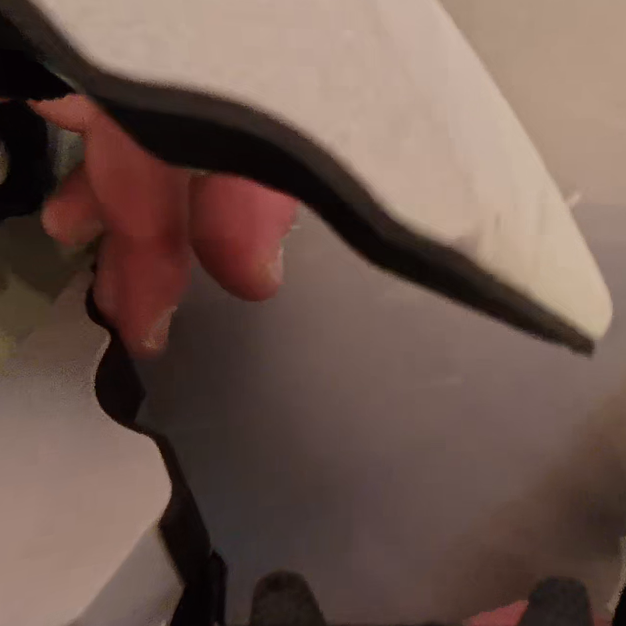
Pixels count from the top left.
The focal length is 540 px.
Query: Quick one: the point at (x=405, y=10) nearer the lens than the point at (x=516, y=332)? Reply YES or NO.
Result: YES
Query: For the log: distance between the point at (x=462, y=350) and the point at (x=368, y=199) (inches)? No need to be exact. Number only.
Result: 4
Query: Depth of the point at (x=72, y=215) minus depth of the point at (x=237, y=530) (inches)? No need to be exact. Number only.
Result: -1
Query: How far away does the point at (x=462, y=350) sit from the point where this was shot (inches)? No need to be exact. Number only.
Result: 5
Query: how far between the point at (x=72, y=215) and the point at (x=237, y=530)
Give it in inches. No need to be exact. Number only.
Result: 3
